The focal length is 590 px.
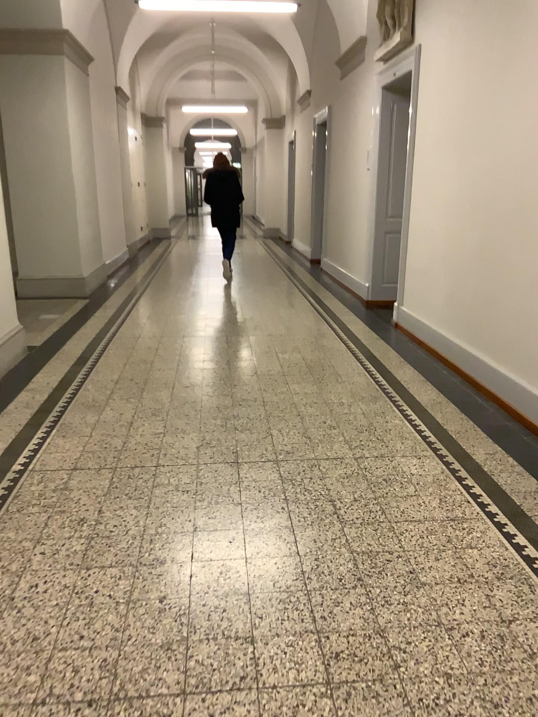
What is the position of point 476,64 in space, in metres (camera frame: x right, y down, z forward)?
(1.41, -1.94, 4.02)

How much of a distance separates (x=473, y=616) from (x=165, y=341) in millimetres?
3565

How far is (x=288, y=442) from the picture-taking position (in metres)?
3.15

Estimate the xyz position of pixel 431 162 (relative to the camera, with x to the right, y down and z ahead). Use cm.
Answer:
(130, -149, 469)

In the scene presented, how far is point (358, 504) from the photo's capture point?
8.36ft

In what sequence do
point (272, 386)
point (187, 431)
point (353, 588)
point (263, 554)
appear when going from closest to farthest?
1. point (353, 588)
2. point (263, 554)
3. point (187, 431)
4. point (272, 386)

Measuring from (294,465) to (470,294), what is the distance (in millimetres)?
2052

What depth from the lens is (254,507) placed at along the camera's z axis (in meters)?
2.53

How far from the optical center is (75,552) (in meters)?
2.21

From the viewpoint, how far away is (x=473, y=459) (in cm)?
295

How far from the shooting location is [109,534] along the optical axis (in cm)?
232

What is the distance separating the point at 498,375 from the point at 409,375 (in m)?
0.68

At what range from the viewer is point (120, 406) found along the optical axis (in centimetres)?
362

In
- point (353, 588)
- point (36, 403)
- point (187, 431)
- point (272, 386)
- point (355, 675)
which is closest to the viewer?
point (355, 675)

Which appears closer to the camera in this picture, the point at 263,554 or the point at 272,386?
the point at 263,554

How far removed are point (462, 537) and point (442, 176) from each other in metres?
3.16

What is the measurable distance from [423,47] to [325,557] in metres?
4.20

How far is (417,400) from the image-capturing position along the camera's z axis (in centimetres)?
372

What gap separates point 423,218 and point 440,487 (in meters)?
2.79

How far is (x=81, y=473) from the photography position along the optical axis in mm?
2807

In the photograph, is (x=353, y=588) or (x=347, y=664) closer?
(x=347, y=664)

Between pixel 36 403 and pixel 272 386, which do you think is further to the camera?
pixel 272 386

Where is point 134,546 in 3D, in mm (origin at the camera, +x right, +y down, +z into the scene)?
(-506, 743, 2248)
